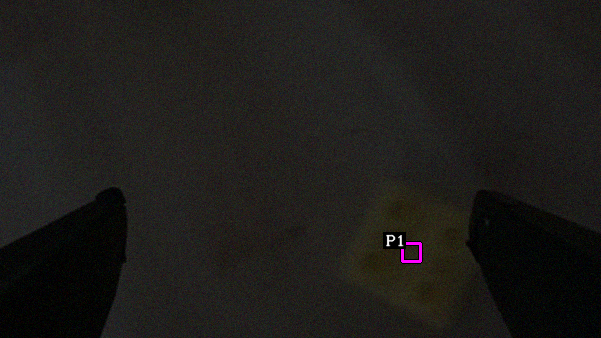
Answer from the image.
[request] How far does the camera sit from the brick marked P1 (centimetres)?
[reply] 15.3
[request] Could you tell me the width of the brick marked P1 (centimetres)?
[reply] 3.9
